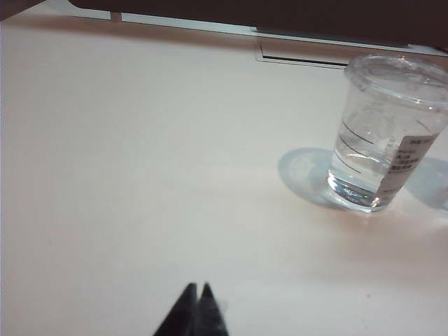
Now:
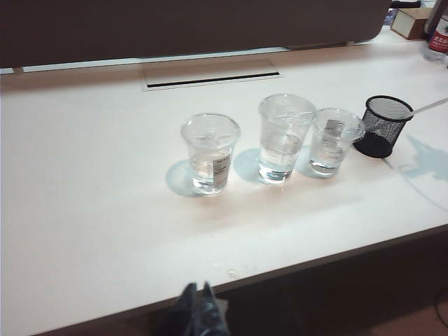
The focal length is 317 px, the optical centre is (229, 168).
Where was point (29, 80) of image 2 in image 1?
[125, 29]
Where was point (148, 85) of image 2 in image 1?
[263, 56]
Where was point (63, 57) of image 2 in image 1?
[169, 9]
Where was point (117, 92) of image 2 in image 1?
[223, 55]
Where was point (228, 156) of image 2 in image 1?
[433, 137]
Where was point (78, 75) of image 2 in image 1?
[181, 33]
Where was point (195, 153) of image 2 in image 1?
[369, 116]
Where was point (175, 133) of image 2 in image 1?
[297, 111]
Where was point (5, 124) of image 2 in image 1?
[77, 59]
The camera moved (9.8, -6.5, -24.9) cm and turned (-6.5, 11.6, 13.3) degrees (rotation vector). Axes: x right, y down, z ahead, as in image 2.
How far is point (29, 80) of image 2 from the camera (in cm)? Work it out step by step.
Same point in image 1: (125, 29)
Lens distortion: small
With the camera's turn undone = (125, 29) rotated by (6.5, -11.6, -13.3) degrees = (-1, 7)
Disparity in y = 7 - 80 = -73 px
Pixels from centre = 7 - 168 = -161 px
Depth = (focal length * move down - pixels from centre * move ahead) / disparity = (317 * (-6.5) - (-161) * (-24.9)) / (-73) = (-2060.5 - 4008.9) / (-73) = -6069.4 / (-73) = 83.1 cm
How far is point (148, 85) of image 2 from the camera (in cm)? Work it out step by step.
Same point in image 1: (263, 56)
Lens distortion: small
With the camera's turn undone = (263, 56) rotated by (6.5, -11.6, -13.3) degrees = (167, 15)
Disparity in y = 15 - 85 = -70 px
Pixels from centre = 15 - 168 = -153 px
Depth = (focal length * move down - pixels from centre * move ahead) / disparity = (317 * (-6.5) - (-153) * (-24.9)) / (-70) = (-2060.5 - 3809.7) / (-70) = -5870.2 / (-70) = 83.9 cm
